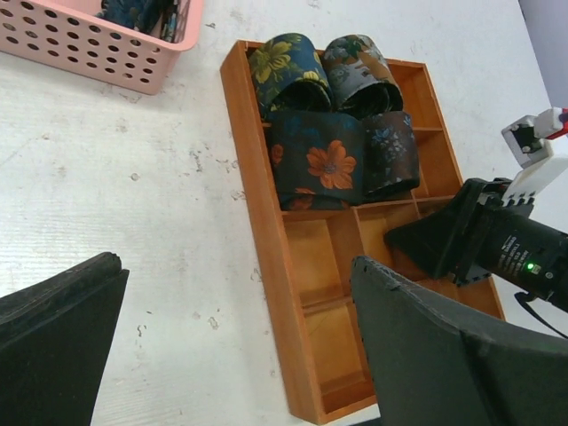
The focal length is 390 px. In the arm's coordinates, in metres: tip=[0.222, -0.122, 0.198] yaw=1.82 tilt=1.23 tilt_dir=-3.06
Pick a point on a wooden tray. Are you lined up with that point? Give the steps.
Wooden tray: pixel (309, 241)
Spot straight below the gripper: (144, 301)
Offset right in the image ~ 0.157 m
Offset up in the image ~ 0.067 m
Image right, in the arm's axes = (cos(yaw), sin(yaw)) = (cos(1.82), sin(1.82)) = (-0.247, 0.969)
Image up, in the arm's axes = (-sin(yaw), cos(yaw)) = (-0.969, -0.247)
Move = offset right * image right + offset up * image up = 0.157 * (-0.247, 0.969) + 0.067 * (-0.969, -0.247) = (-0.104, 0.136) m
Goal = tip + move = (0.222, -0.122) + (-0.104, 0.136) = (0.118, 0.014) m
Distance to move = sqrt((-0.104)**2 + 0.136**2) = 0.171 m
Lined up (within 0.02 m)? 0.171 >= 0.02, so no
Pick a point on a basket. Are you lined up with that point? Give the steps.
Basket: pixel (50, 31)
Spot straight below the gripper: (144, 301)
Offset right in the image ~ -0.098 m
Offset up in the image ~ 0.189 m
Image right, in the arm's axes = (cos(yaw), sin(yaw)) = (cos(1.82), sin(1.82)) = (-0.247, 0.969)
Image up, in the arm's axes = (-sin(yaw), cos(yaw)) = (-0.969, -0.247)
Move = offset right * image right + offset up * image up = -0.098 * (-0.247, 0.969) + 0.189 * (-0.969, -0.247) = (-0.159, -0.142) m
Goal = tip + move = (0.222, -0.122) + (-0.159, -0.142) = (0.063, -0.264) m
Distance to move = sqrt((-0.159)**2 + (-0.142)**2) = 0.213 m
Lined up (within 0.02 m)? 0.213 >= 0.02, so no
